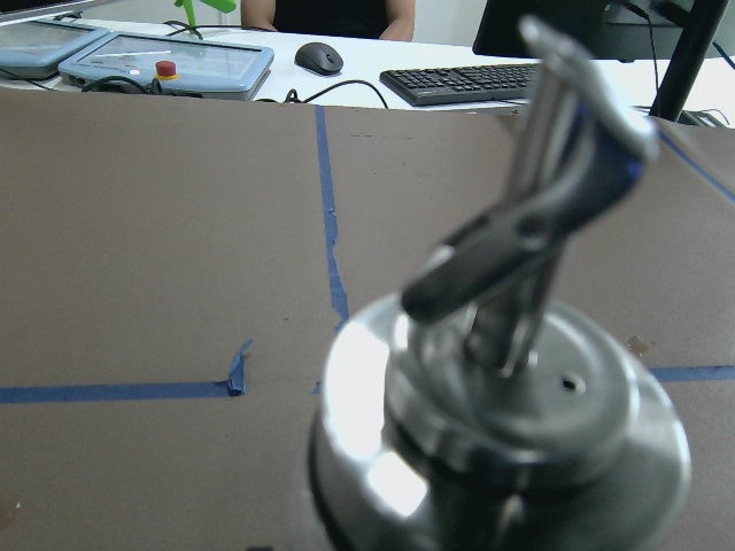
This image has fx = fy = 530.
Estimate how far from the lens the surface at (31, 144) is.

460 mm

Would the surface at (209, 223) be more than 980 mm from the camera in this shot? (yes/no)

No

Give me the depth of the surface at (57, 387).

266 mm

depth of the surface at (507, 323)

135 mm

